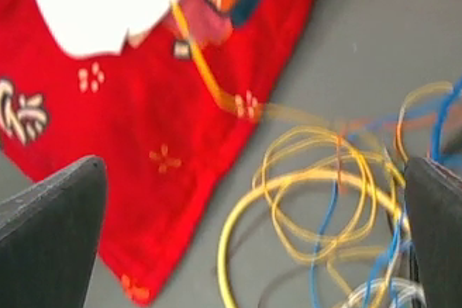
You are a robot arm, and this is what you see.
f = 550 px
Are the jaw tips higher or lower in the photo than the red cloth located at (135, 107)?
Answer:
Lower.
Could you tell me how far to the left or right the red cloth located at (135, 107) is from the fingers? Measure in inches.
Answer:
Left 4.4 inches.
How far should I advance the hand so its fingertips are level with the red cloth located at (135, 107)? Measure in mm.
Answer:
224 millimetres.
